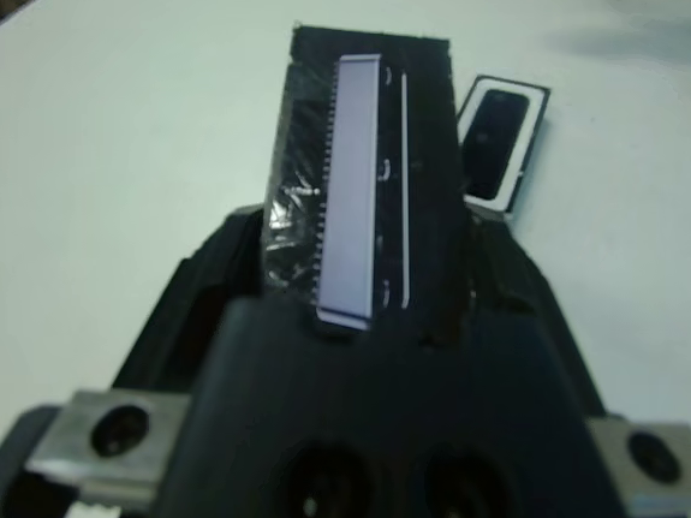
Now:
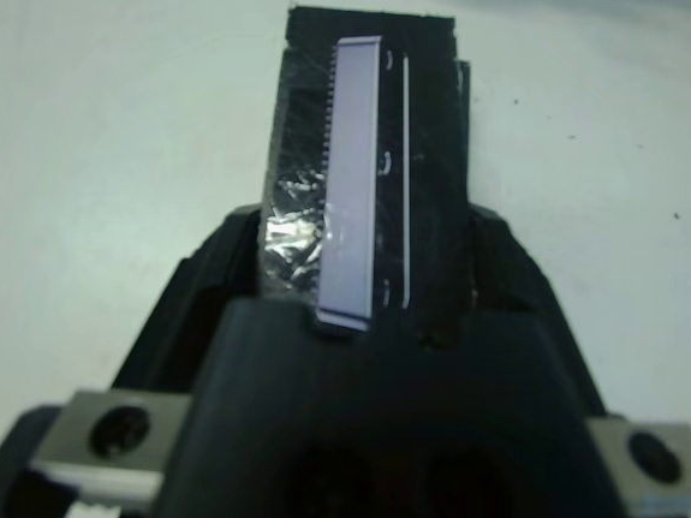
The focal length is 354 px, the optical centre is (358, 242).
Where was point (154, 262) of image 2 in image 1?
hidden
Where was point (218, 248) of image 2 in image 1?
on the gripper
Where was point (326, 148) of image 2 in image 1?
moved
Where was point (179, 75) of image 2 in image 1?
hidden
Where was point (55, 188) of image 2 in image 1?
hidden
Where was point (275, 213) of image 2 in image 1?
moved
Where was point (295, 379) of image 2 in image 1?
on the gripper
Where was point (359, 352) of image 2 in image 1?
on the gripper
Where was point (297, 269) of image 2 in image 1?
moved
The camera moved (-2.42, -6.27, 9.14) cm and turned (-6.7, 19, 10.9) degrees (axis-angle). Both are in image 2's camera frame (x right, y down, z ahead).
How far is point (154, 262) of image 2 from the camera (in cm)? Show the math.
In image 1: hidden, so can't triangulate
Depth by eye ≈ 12.4 cm
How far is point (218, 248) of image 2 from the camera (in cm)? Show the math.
In image 1: it moves with the camera, so can't triangulate
Depth by eye ≈ 9.0 cm
